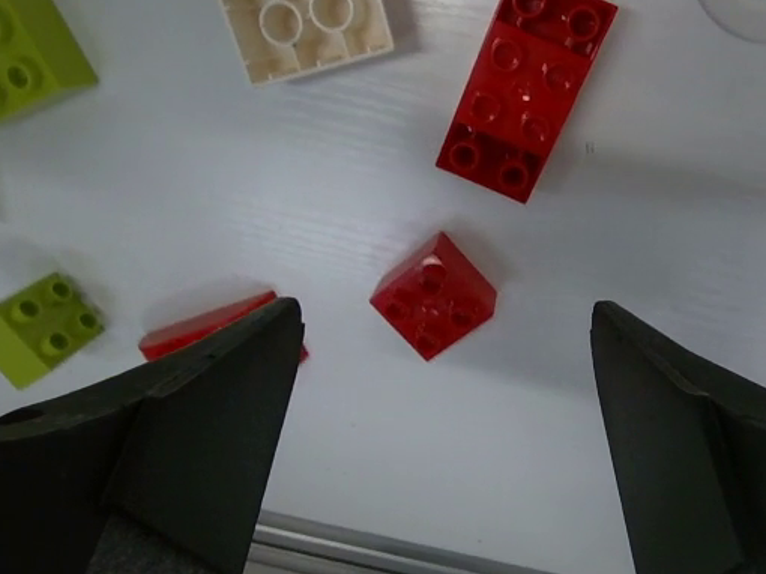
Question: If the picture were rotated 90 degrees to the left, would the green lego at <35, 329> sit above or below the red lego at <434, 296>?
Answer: Below.

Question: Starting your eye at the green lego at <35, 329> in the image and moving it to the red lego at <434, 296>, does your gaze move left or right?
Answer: Right.

